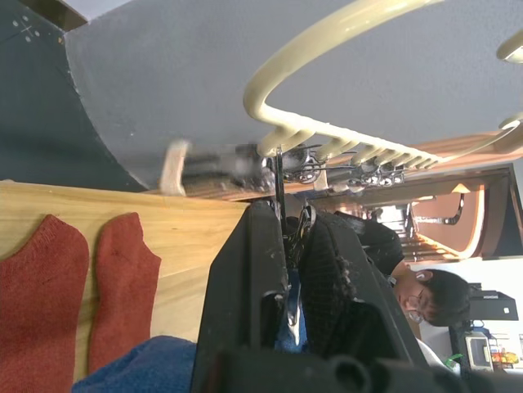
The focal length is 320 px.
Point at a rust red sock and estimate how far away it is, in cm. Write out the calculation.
Position in the image: (127, 268)
Opposite edges: (99, 291), (154, 295)
Span in pixels = √((154 - 99)² + (295 - 291)²) = 55 px
True span ≈ 6.3 cm
Depth = focal length · true span / span in pixels = 320 · 6.3 / 55 = 36.7 cm
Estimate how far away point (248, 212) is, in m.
0.084
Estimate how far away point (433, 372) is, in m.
0.049
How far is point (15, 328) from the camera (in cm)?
24.5
